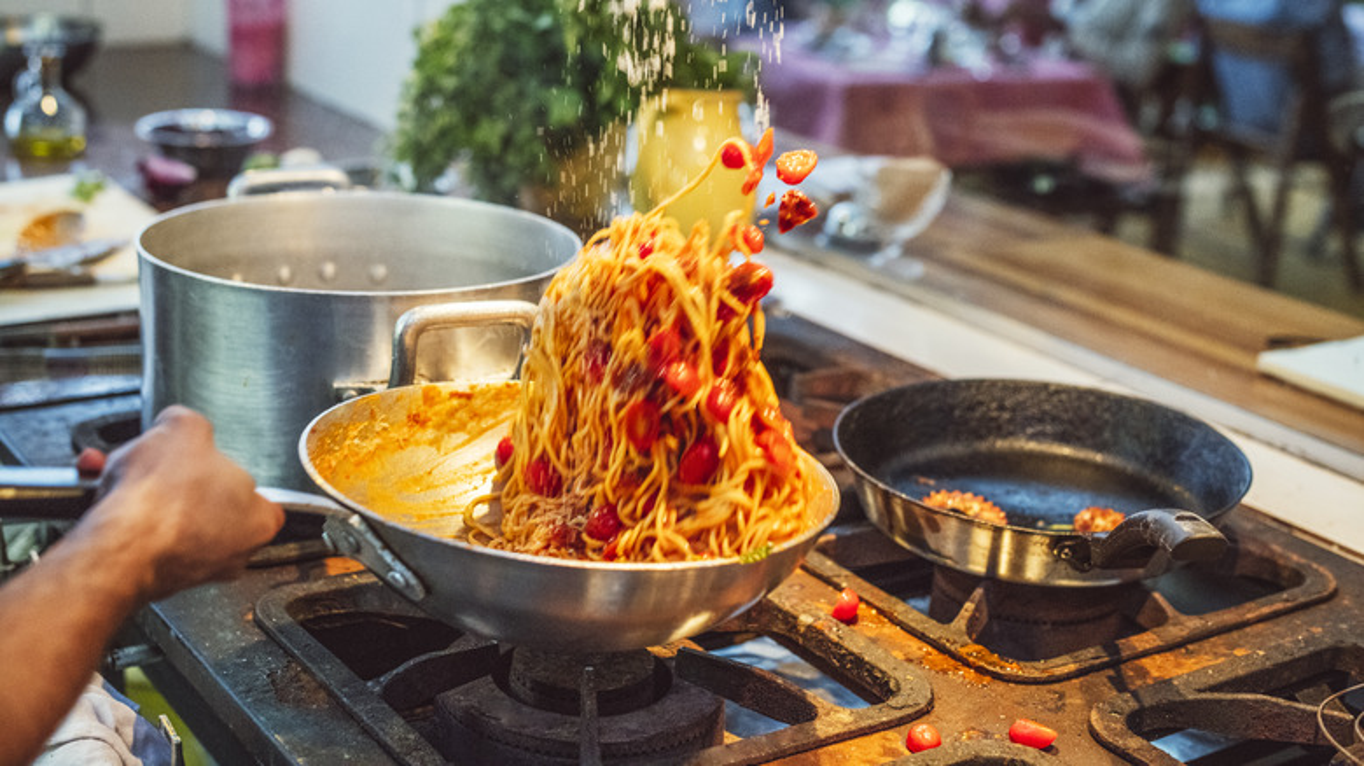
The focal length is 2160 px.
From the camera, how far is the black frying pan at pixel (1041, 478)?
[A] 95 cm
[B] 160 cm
B
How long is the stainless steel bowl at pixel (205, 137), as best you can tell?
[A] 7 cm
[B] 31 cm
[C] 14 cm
C
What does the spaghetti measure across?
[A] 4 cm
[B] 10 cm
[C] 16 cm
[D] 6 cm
C
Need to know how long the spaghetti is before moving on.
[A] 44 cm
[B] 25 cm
B
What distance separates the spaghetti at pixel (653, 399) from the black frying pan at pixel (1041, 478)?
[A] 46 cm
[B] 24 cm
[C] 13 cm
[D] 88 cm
A
